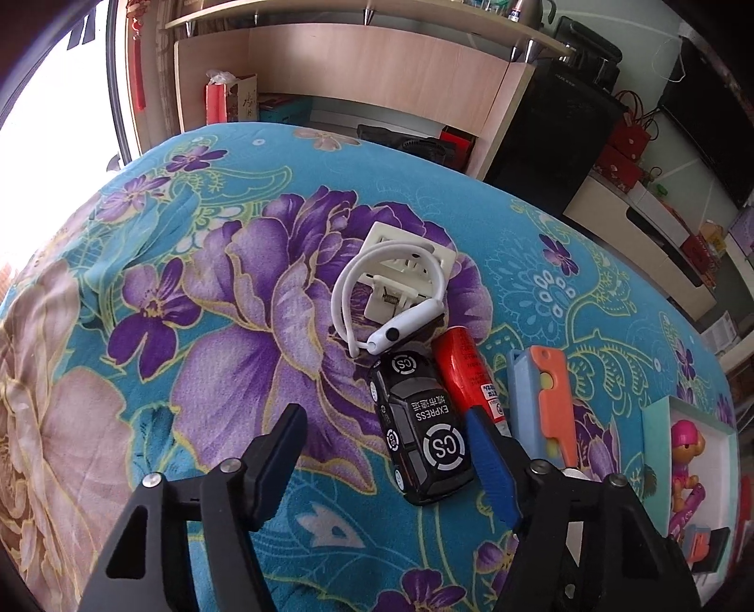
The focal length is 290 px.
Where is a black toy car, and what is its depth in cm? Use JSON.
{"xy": [420, 422], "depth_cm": 10.7}
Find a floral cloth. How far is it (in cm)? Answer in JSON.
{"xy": [168, 321], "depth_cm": 12.5}
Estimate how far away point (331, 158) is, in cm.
23.4
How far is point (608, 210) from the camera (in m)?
0.87
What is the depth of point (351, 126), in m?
1.23
